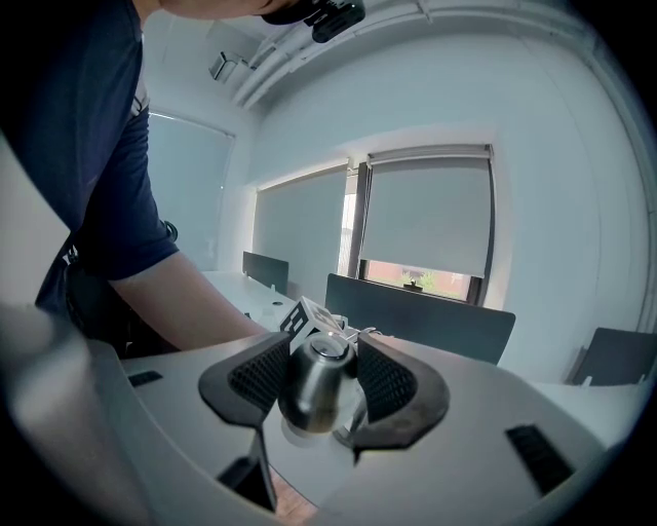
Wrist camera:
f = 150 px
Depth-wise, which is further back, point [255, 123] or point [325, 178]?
point [255, 123]
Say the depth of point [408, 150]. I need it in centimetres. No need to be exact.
74
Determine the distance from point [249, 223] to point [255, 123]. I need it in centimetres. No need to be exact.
133
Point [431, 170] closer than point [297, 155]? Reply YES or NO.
YES.
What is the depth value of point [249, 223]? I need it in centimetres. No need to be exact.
177
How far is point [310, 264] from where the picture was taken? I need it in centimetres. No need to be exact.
118
